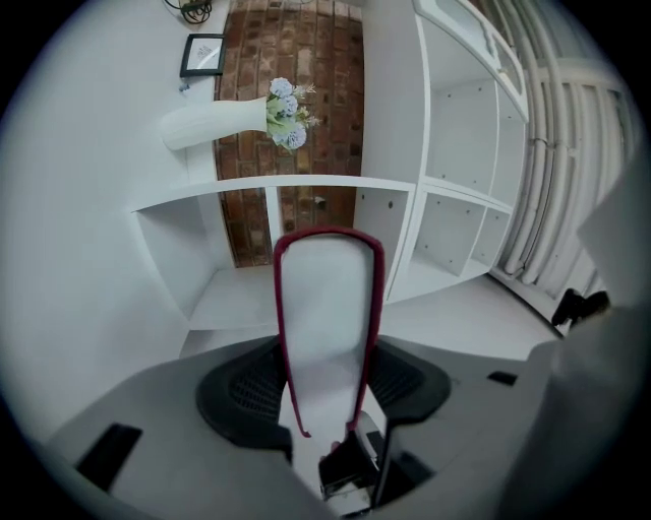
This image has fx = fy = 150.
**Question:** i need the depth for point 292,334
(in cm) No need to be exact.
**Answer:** 7

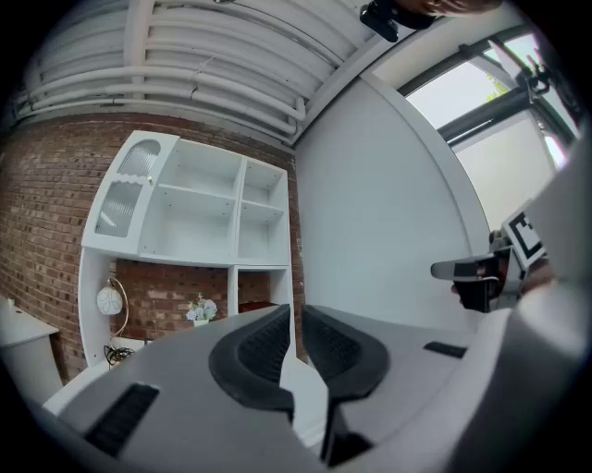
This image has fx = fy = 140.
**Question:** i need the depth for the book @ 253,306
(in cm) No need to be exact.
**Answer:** 65

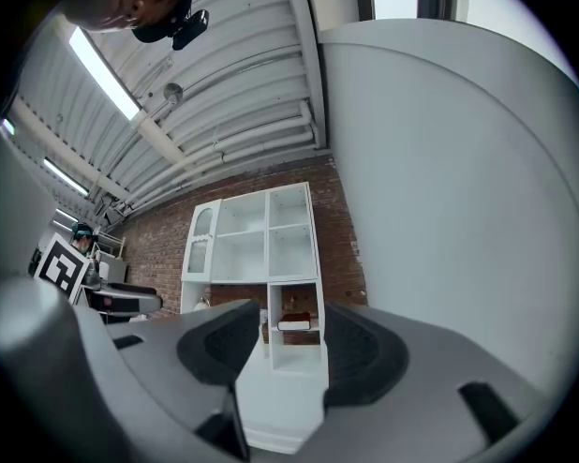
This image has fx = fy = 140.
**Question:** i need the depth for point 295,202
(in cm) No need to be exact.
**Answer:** 116

